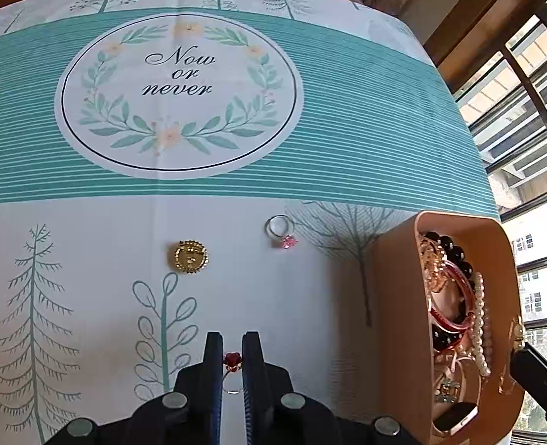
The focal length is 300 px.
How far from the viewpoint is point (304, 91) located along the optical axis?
24.5 centimetres

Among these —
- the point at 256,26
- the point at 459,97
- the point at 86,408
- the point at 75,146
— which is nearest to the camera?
the point at 86,408

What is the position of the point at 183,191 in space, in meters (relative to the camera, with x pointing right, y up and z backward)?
(-0.056, 0.021, -0.185)

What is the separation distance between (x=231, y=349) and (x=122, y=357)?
63 millimetres

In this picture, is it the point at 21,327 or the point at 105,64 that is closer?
the point at 21,327

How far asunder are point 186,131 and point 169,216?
65 millimetres

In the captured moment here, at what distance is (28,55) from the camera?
0.634 ft

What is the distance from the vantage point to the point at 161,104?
0.204 meters

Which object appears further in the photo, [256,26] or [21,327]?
[256,26]

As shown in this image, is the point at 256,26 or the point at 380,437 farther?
the point at 256,26

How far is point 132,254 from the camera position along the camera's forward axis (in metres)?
0.163

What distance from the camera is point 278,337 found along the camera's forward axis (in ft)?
0.558

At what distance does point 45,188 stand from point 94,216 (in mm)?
45

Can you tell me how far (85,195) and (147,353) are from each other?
0.350 ft

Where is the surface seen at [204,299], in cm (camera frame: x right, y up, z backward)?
(-3.9, -4.4, -16.6)

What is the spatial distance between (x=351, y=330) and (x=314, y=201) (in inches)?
3.51

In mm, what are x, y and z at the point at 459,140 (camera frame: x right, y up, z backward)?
(219, 101, -299)

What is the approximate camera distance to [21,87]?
179 millimetres

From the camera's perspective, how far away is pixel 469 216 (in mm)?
191

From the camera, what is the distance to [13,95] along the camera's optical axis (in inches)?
6.88

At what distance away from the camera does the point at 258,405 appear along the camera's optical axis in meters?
0.074

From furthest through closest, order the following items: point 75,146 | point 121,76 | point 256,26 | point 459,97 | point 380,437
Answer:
point 459,97 > point 256,26 > point 121,76 > point 75,146 > point 380,437

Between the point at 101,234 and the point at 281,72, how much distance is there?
7.82 inches
